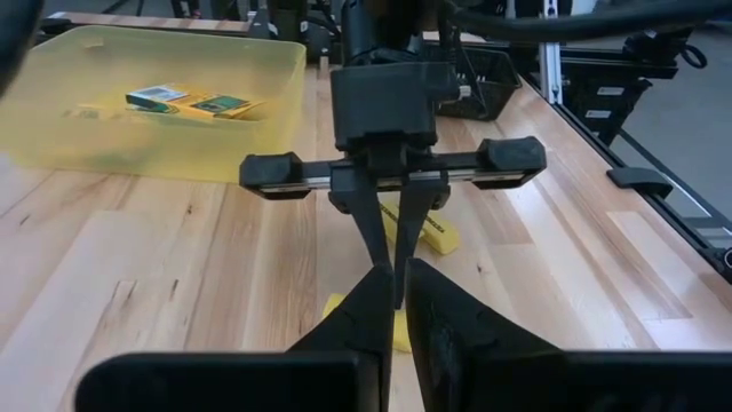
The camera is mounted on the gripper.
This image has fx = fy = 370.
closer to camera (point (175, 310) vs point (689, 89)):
Point (175, 310)
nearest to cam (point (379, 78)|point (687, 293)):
Point (379, 78)
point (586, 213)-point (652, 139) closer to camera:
Point (586, 213)
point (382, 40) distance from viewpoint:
0.229 m
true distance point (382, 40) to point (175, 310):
0.214 m
